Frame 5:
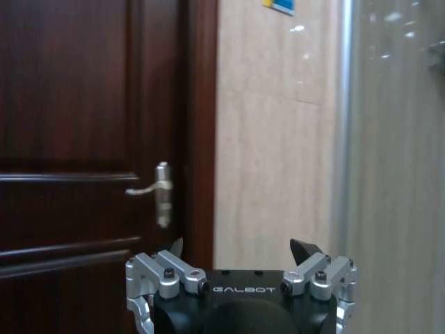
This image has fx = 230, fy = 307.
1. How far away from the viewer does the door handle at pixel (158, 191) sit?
around 25.7 inches
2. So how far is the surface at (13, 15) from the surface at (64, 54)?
around 4.2 inches
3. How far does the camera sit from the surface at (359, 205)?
around 32.3 inches
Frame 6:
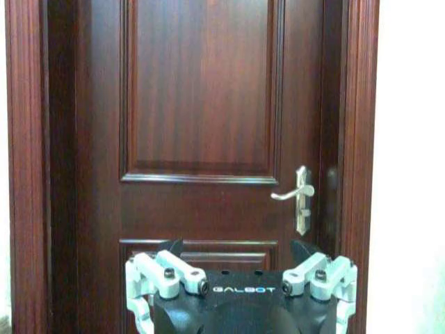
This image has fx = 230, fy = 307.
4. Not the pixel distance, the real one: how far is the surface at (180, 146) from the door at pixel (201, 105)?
around 4.0 inches
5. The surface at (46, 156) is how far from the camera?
around 20.3 inches
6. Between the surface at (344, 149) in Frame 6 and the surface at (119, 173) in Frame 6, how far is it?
around 22.7 inches
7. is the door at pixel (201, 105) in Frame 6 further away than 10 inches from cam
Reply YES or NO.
YES
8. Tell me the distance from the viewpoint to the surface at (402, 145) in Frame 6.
around 20.7 inches
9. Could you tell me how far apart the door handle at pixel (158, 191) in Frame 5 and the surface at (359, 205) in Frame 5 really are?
around 27.7 inches
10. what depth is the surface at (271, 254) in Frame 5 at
around 27.5 inches
